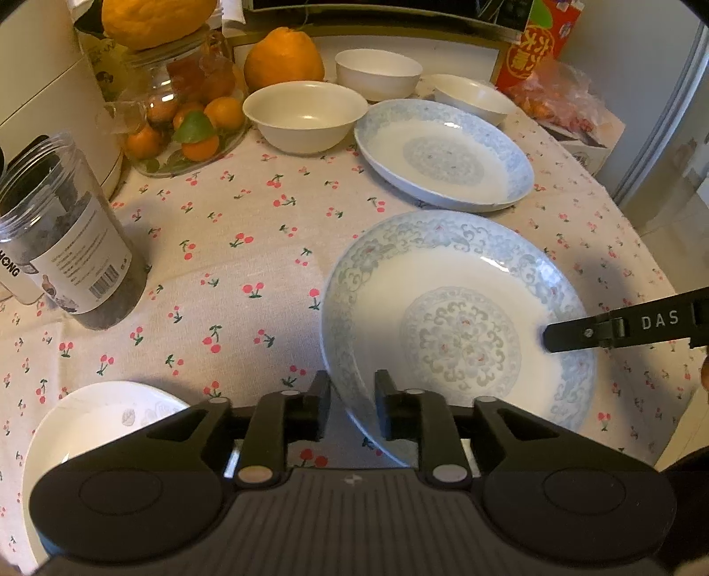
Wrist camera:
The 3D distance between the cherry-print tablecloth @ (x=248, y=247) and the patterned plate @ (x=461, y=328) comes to 0.153 m.
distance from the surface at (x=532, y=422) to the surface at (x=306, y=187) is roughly 0.241 m
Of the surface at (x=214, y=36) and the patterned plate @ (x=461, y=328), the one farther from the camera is the surface at (x=214, y=36).
